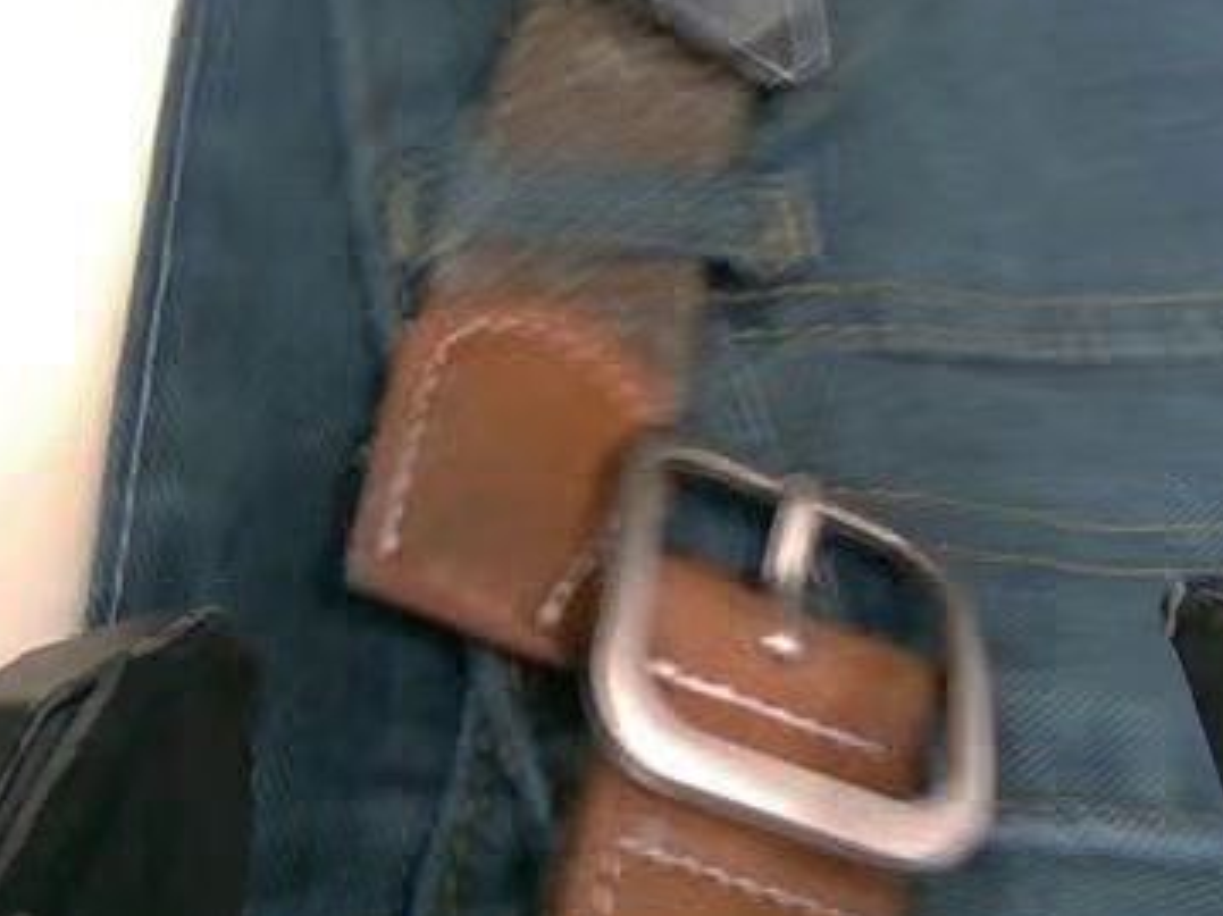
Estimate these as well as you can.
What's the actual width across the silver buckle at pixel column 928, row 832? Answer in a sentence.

A grasp on the silver buckle at pixel column 928, row 832 requires a jaw opening of about 4cm.

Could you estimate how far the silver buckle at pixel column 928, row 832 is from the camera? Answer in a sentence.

From where the picture was taken, the silver buckle at pixel column 928, row 832 is about 12cm away.

